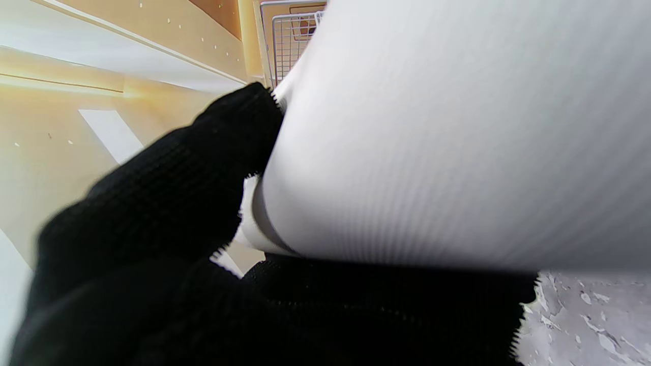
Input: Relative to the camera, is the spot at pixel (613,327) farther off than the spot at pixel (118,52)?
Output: no
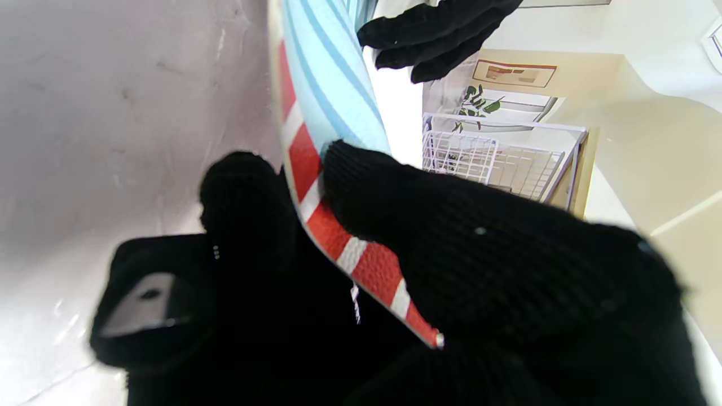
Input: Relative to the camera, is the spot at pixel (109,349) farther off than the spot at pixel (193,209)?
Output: no
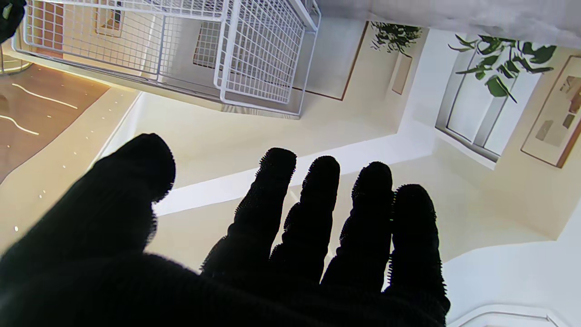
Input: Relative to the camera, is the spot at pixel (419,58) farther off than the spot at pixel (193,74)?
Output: no
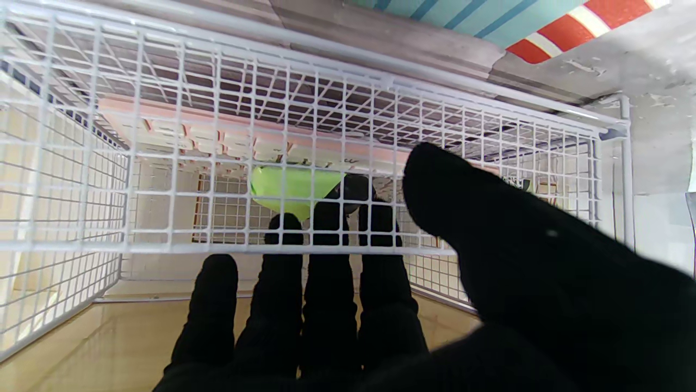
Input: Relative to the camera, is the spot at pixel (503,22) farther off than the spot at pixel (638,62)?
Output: no
